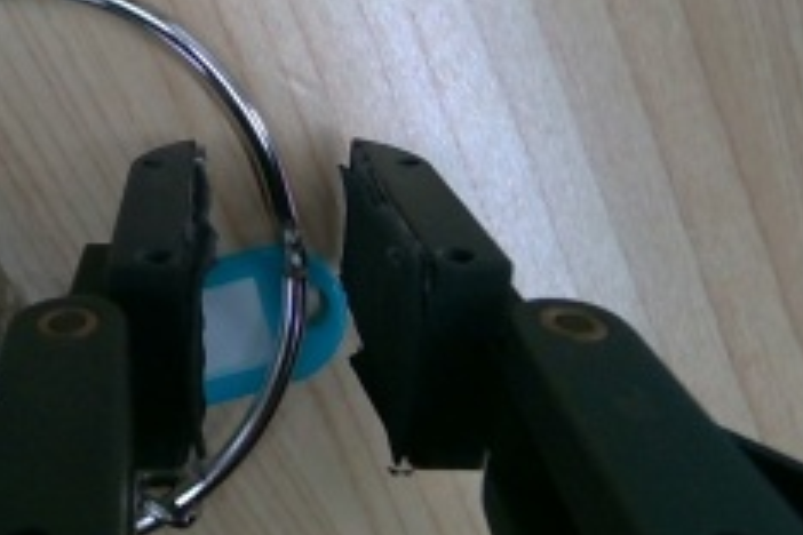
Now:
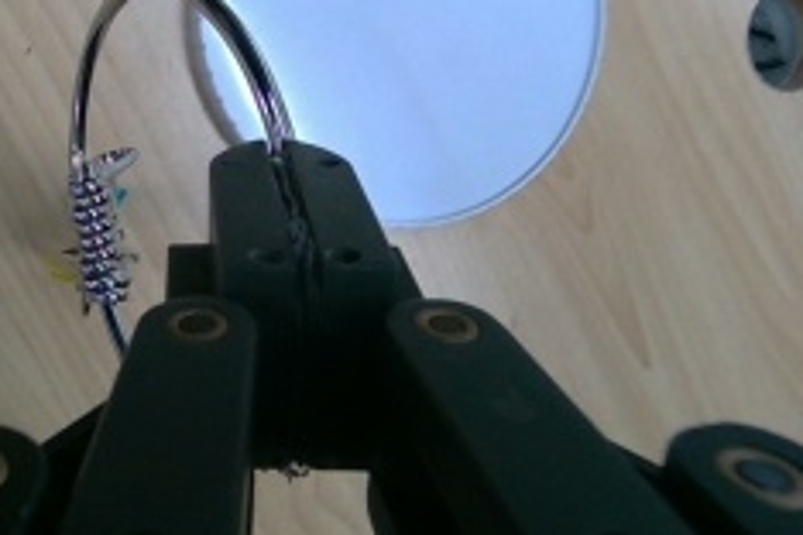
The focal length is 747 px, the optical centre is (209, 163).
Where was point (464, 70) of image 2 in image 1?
out of view
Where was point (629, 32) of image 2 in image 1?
out of view
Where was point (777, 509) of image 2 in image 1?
on the gripper
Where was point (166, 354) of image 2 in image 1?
on the gripper
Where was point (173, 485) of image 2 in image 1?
on the gripper
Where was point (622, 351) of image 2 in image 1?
out of view
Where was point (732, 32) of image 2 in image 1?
out of view
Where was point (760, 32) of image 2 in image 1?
out of view
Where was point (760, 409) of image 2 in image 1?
out of view
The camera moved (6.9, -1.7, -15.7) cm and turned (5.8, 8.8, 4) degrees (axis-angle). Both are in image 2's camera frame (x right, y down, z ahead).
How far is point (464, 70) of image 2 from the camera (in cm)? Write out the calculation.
Match in image 1: out of view, so can't triangulate
Depth ≈ 29.0 cm
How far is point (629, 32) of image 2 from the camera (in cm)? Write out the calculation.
Match in image 1: out of view, so can't triangulate
Depth ≈ 31.9 cm
